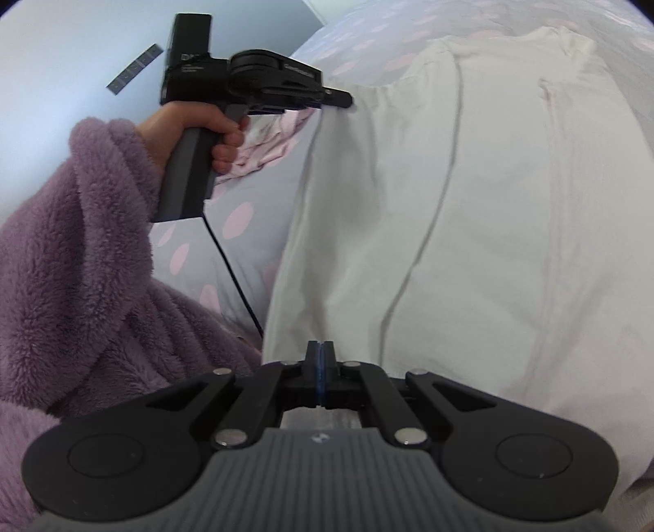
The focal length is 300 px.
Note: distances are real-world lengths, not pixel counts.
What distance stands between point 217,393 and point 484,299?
184mm

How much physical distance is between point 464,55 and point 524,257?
1.177ft

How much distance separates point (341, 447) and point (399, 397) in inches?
1.02

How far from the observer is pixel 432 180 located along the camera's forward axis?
0.260m

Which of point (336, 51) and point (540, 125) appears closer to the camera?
point (540, 125)

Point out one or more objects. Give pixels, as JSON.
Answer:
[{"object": "purple fleece sleeve", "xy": [82, 254]}]

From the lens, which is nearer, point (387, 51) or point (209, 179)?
point (209, 179)

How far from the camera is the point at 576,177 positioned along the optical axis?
0.177 metres

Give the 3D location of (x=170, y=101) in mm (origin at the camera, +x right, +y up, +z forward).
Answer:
(-120, 136, 191)

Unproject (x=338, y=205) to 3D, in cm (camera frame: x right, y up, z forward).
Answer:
(1.6, 7.0, 30.5)

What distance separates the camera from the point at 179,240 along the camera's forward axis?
1.972 ft

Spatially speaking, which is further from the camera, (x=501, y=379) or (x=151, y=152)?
(x=151, y=152)

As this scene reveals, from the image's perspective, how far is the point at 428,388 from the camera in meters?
0.078

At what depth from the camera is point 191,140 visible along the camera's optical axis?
206 mm

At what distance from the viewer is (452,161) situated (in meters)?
0.263

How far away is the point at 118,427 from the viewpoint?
5.1 cm

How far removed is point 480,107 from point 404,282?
23.3 centimetres

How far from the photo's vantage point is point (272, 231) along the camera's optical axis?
391 mm
